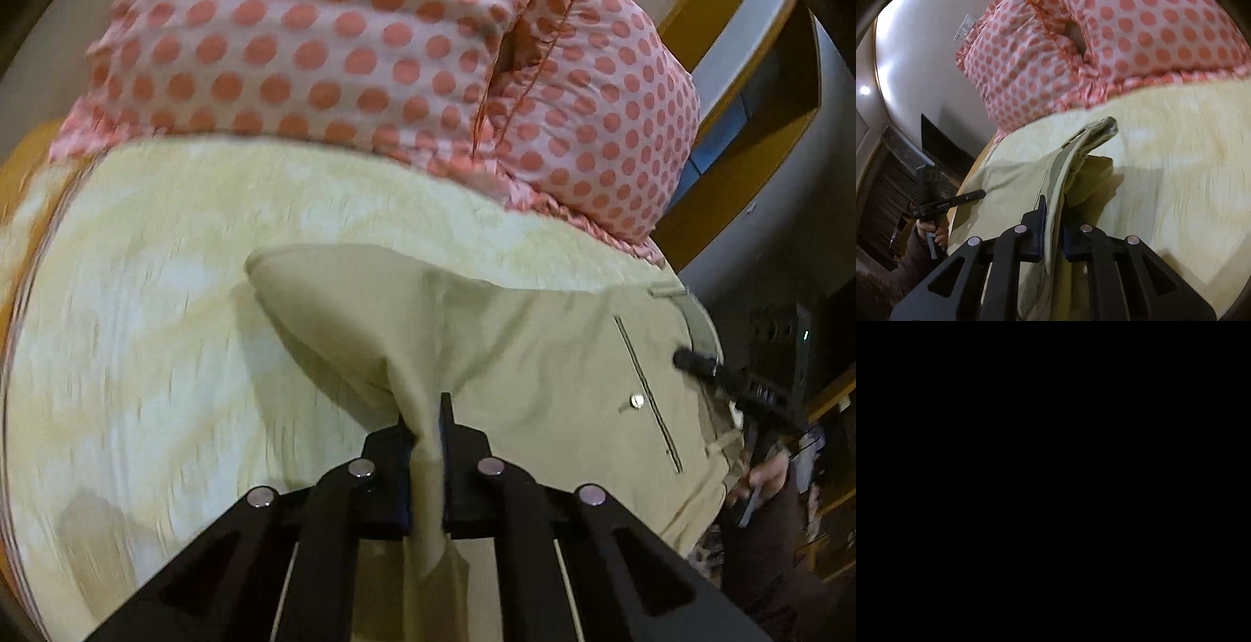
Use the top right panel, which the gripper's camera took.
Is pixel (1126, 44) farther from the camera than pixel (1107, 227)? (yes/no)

Yes

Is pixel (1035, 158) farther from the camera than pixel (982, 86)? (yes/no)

No

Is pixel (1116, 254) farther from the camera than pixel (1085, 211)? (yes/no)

No

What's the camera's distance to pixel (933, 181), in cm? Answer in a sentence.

Pixel (933, 181) sits about 24.4 centimetres away.

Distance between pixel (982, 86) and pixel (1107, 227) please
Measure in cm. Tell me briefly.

Roughly 56.3 centimetres.

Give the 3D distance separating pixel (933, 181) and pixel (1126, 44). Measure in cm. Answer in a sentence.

I'd say 45.7 centimetres.

